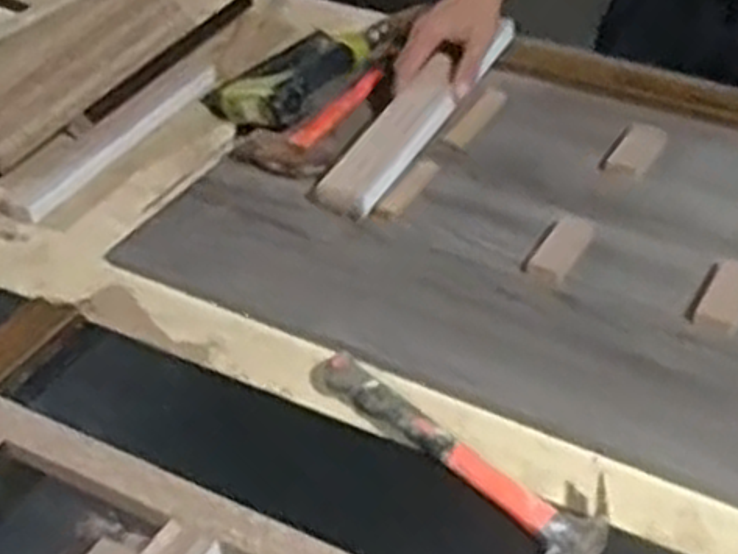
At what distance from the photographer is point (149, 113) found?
4.151ft

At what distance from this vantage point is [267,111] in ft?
3.919

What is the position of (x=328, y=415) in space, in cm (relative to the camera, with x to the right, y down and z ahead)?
(-3.2, 11.1, 89.5)

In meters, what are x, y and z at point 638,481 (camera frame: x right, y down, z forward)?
(0.204, 0.155, 0.837)

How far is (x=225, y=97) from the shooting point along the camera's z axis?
1222mm

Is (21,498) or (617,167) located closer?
(21,498)

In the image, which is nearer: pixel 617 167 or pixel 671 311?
pixel 671 311

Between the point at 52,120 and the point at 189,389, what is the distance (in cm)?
43.4

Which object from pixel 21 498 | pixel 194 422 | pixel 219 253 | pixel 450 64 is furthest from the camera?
pixel 450 64

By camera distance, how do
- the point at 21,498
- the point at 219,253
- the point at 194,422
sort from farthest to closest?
the point at 219,253 > the point at 194,422 > the point at 21,498

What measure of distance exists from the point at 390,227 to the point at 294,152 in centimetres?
15.2

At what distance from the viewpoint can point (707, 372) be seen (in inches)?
35.22

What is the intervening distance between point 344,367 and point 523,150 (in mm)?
351

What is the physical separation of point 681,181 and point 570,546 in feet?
1.566

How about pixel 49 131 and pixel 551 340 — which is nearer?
pixel 551 340

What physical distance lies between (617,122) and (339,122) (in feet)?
0.951

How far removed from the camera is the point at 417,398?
892 millimetres

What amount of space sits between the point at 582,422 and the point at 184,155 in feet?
1.797

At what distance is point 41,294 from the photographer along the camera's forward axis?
996mm

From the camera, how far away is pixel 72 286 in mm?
1014

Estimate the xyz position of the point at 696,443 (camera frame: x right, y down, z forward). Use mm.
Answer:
(254, 129, 855)

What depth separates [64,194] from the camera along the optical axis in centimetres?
115.1

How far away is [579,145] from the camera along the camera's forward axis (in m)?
1.129
